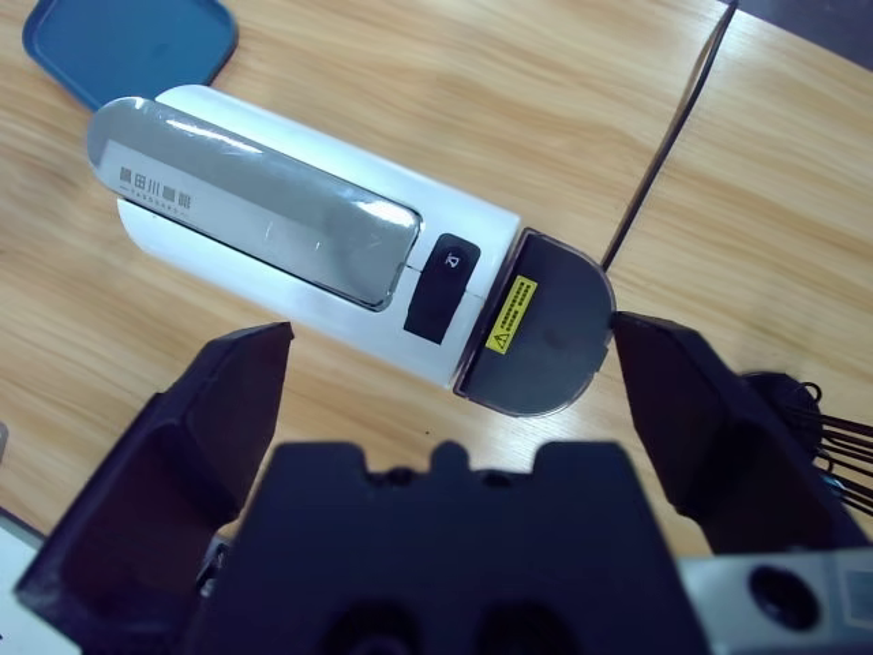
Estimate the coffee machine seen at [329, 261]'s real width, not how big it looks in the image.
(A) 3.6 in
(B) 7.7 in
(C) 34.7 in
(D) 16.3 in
(A)
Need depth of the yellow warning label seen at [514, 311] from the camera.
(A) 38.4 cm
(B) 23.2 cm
(B)
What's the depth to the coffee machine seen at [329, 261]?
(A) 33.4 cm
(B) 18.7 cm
(B)
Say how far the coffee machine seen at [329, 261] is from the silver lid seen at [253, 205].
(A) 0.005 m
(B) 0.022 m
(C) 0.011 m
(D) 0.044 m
(D)
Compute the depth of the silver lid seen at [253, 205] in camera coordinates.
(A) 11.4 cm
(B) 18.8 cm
(B)
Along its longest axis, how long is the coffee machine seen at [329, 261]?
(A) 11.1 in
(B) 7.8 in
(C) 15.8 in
(A)
